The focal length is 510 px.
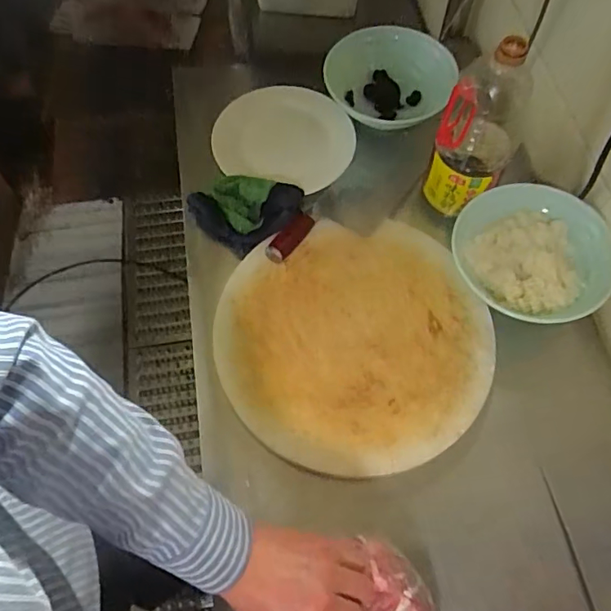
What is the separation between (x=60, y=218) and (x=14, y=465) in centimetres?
158.2

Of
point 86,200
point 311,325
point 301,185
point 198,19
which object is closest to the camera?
point 311,325

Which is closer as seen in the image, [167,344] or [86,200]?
[167,344]

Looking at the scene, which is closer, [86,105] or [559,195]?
[559,195]

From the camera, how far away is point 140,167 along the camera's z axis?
1.71 m

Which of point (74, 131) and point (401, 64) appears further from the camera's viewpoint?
point (74, 131)

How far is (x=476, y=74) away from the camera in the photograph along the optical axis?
64.6 centimetres

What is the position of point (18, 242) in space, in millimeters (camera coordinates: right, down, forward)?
(-939, -207, 1684)

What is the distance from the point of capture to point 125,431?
0.39 meters

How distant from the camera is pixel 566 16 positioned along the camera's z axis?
2.490 ft

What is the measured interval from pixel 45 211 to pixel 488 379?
1.58m

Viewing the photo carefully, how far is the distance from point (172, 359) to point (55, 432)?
1211 mm

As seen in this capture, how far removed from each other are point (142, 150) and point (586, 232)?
139.8 cm

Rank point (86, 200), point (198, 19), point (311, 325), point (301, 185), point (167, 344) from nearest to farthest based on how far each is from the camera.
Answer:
point (311, 325), point (301, 185), point (167, 344), point (86, 200), point (198, 19)

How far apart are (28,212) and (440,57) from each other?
4.715 ft

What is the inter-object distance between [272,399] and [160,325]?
39.14 inches

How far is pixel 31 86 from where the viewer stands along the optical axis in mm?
1633

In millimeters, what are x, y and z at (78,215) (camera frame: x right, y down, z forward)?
(-769, -305, 1740)

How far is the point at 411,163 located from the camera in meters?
0.96

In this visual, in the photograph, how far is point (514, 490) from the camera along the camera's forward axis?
64.9 cm

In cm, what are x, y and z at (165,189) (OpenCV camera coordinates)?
(-46.8, -38.9, 172.2)

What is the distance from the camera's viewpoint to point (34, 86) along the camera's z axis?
1633mm

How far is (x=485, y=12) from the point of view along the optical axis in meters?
0.98
